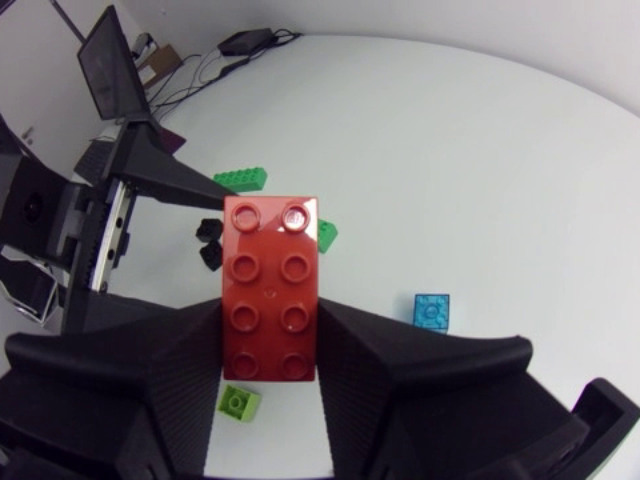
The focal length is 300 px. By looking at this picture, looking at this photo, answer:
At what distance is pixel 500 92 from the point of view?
40.5 cm

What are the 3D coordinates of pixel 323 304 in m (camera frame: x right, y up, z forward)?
(0.001, -0.020, 0.092)

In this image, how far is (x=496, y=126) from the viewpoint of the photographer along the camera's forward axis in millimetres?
371

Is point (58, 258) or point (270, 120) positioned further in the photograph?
point (270, 120)

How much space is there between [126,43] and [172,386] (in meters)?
0.97

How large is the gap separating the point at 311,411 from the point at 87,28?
2869 millimetres

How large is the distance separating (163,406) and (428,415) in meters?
0.04

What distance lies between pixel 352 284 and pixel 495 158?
0.825 feet

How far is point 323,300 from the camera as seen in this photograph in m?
0.10

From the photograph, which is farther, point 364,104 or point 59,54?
point 59,54

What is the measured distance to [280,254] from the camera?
9.8 cm

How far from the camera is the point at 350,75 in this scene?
0.57 meters

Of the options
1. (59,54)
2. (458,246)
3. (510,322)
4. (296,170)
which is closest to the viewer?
(510,322)

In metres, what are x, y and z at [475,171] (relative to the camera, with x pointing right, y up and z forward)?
(0.200, 0.083, 0.343)

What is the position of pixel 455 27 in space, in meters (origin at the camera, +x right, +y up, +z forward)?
(0.316, 0.446, 0.492)

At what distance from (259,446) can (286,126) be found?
0.51 metres

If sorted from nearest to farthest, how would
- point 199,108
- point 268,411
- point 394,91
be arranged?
point 268,411 → point 394,91 → point 199,108

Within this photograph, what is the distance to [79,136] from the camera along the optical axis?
1916 millimetres

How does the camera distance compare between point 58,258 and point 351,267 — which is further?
point 351,267

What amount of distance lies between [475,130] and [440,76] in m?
0.17

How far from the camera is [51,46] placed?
1309mm

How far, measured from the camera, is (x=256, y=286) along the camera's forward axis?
0.10m

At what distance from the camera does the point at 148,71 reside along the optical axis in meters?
1.69
